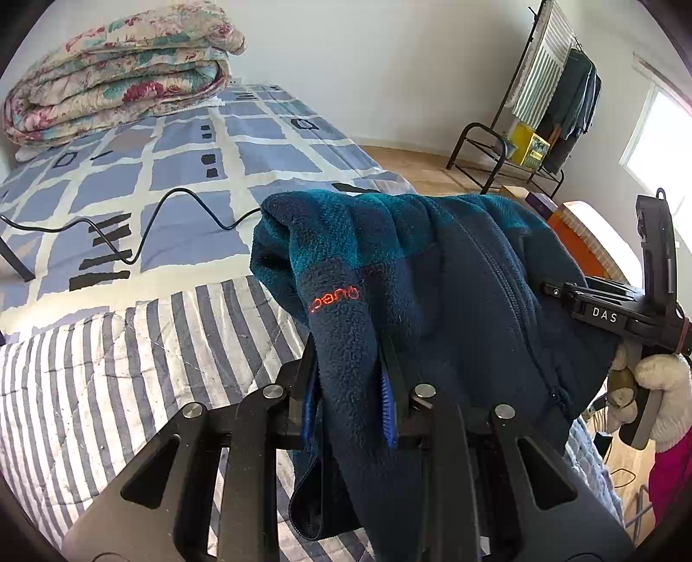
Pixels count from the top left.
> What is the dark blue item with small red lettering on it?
It is a piece of clothing that looks like a fleece jacket.
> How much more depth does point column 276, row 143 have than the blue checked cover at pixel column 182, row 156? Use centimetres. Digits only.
11.1
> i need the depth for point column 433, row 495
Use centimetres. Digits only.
4.2
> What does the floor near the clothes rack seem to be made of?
It seems to be made of wood or a wood-look material.
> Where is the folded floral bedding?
On the bed
